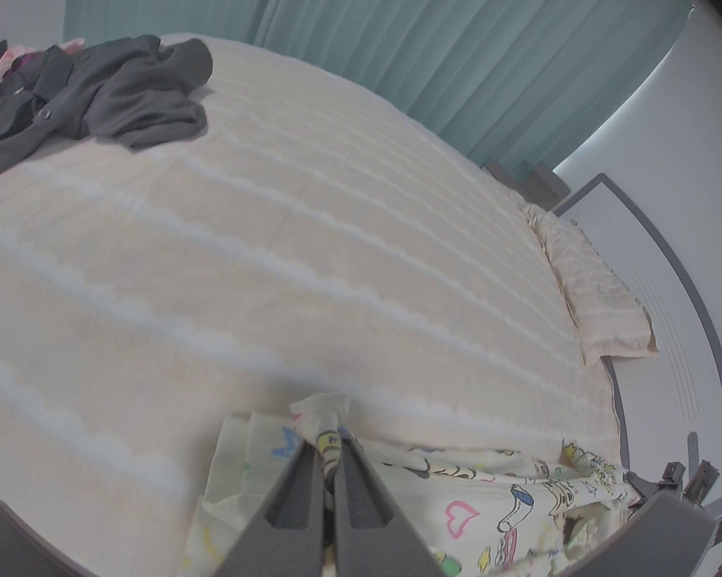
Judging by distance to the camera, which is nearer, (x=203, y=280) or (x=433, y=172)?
(x=203, y=280)

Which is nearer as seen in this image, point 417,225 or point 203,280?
point 203,280

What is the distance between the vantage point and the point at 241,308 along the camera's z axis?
0.466 feet

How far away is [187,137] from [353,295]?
0.252 meters

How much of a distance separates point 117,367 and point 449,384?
238 mm

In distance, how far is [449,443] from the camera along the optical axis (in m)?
0.164

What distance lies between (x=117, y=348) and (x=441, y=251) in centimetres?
34.0

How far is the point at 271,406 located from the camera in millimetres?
117

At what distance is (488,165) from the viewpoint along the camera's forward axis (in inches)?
52.41

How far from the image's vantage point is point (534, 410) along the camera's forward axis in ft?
0.809

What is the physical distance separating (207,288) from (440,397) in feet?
0.633

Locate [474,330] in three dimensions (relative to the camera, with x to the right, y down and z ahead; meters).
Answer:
(0.127, 0.044, 0.259)

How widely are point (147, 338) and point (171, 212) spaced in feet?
0.343

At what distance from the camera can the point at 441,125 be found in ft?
3.796

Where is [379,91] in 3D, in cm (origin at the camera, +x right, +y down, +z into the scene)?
(12.1, -99.4, 104.3)

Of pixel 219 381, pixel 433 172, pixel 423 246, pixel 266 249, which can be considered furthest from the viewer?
pixel 433 172

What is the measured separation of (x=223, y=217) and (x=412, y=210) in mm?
253

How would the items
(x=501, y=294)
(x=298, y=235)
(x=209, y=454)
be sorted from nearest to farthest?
1. (x=209, y=454)
2. (x=298, y=235)
3. (x=501, y=294)

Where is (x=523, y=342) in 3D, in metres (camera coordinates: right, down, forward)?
(0.238, 0.073, 0.317)

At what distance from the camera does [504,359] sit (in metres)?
0.262

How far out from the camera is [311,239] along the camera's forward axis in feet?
0.680

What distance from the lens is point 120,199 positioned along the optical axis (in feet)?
0.431

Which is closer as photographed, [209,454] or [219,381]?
[209,454]
